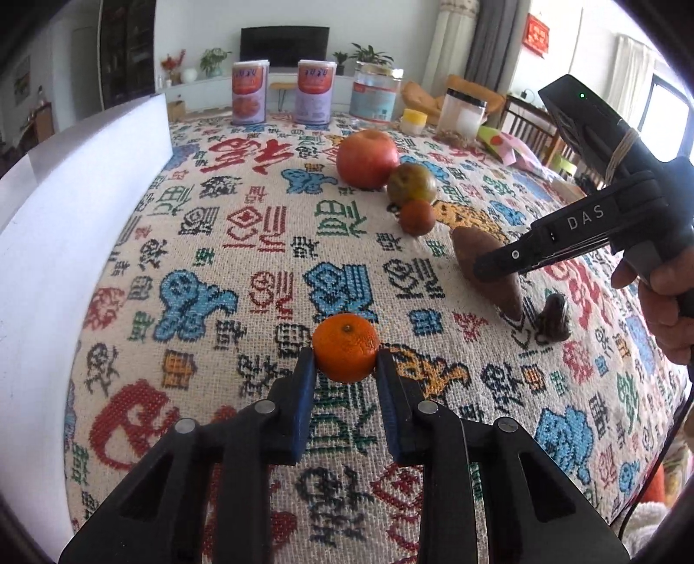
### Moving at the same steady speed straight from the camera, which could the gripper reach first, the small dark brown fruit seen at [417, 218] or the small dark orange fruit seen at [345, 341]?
The small dark orange fruit.

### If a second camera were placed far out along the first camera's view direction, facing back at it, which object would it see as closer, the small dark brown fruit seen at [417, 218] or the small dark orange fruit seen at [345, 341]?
The small dark brown fruit.

